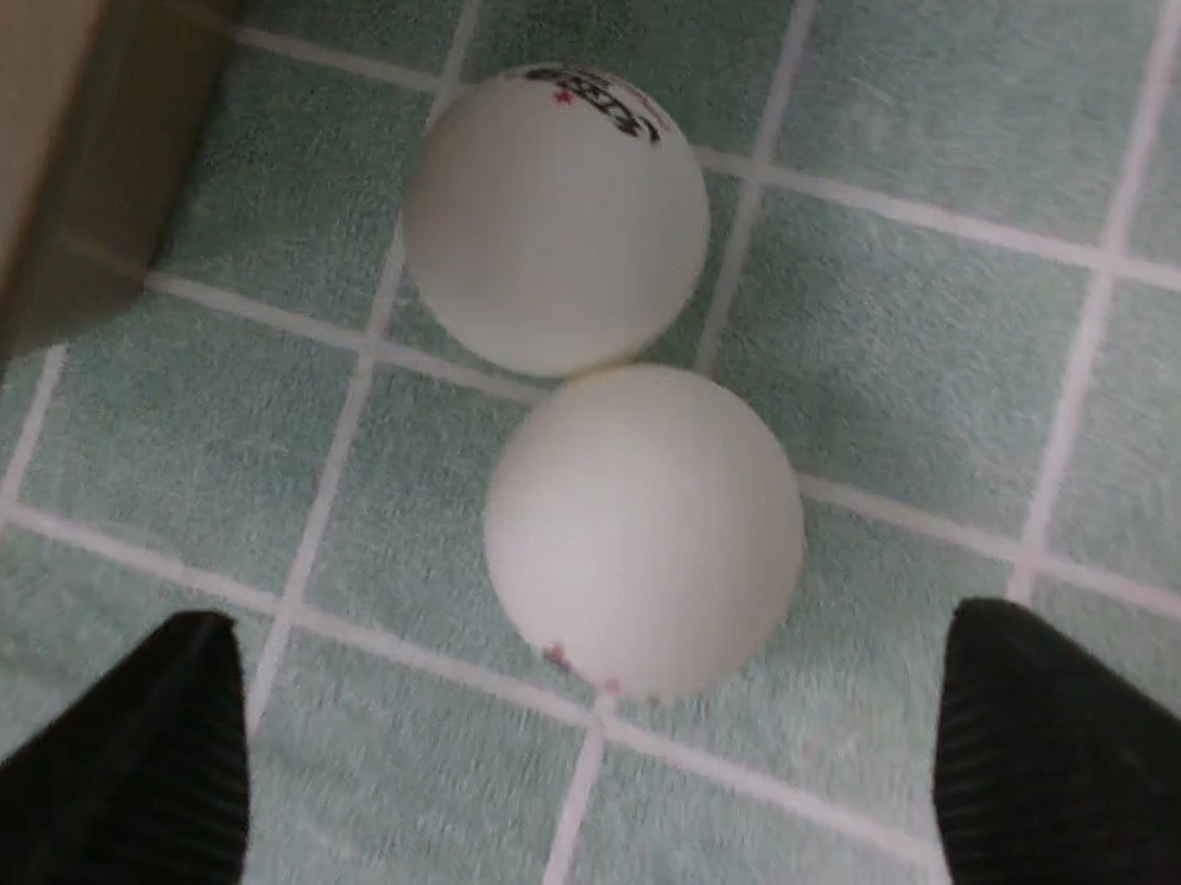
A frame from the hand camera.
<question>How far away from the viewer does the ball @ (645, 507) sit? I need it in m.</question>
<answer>That's 0.178 meters.</answer>
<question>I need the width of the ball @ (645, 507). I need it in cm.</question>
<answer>Something like 4.1 centimeters.</answer>
